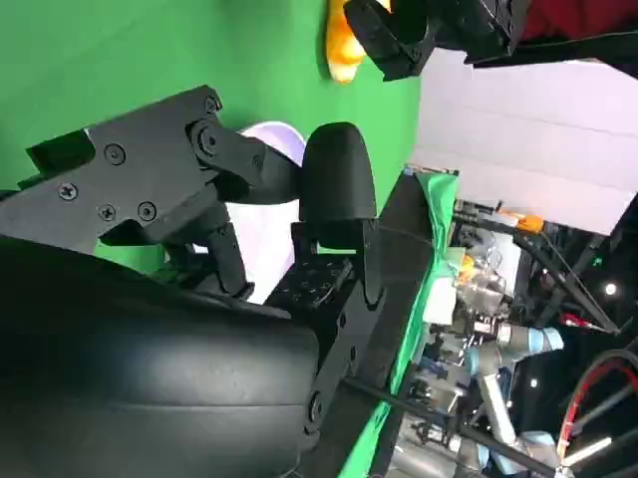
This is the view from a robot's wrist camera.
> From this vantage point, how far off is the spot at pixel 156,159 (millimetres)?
85 mm
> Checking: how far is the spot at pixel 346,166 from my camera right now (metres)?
0.115 m
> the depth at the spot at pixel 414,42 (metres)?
0.239 m
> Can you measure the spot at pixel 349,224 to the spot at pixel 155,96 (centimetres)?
17.4 cm
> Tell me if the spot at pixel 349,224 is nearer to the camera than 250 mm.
yes
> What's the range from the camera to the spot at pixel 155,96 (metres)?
0.225 m
